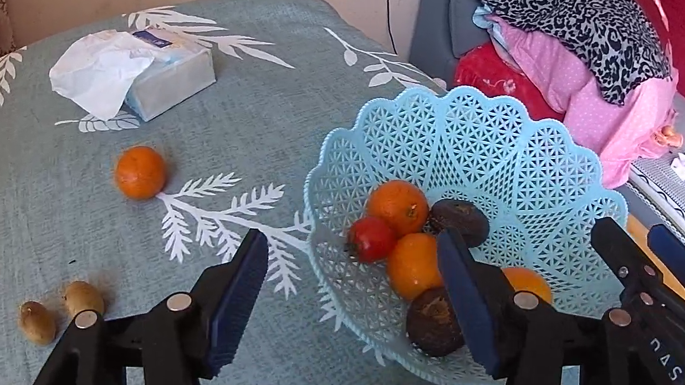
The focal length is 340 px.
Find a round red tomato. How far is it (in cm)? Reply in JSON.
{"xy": [372, 239], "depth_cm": 18.6}
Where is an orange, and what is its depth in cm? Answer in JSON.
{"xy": [397, 201], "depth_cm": 20.6}
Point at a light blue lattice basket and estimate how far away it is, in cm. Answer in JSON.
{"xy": [465, 144], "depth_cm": 26.6}
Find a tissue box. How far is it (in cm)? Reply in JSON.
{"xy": [182, 69], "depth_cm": 28.8}
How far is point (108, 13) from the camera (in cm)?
84.4
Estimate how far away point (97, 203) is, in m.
0.206
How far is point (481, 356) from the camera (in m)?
0.068
